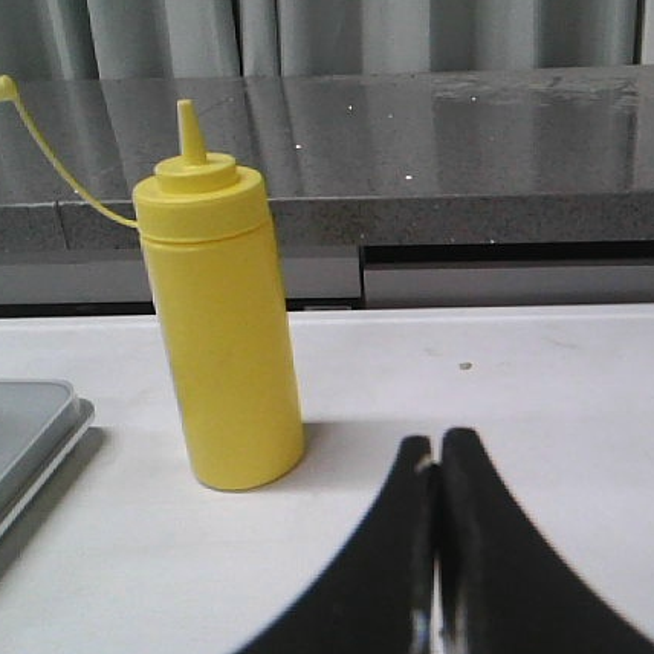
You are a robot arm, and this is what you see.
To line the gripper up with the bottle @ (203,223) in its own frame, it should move 11.1 centimetres left and 2.4 centimetres down.
